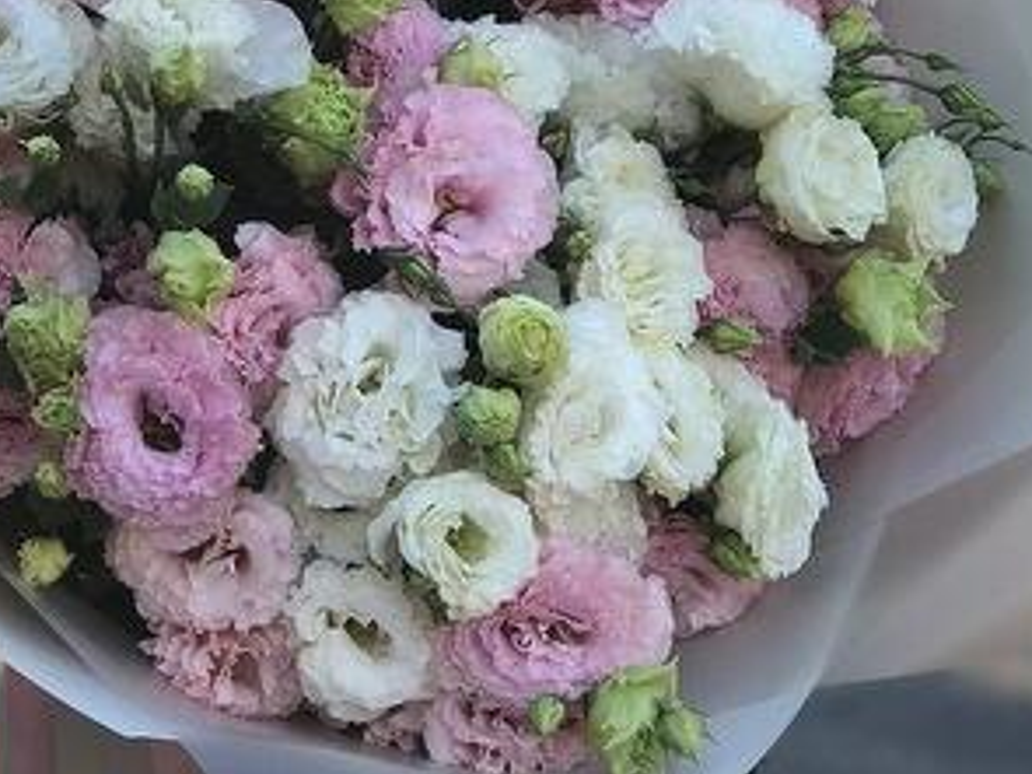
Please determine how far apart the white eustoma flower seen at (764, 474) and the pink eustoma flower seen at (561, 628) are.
0.08 metres
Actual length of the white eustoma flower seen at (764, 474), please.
0.07 metres
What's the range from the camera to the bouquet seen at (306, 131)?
1.31 metres
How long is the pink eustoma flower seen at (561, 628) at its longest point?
0.07 metres
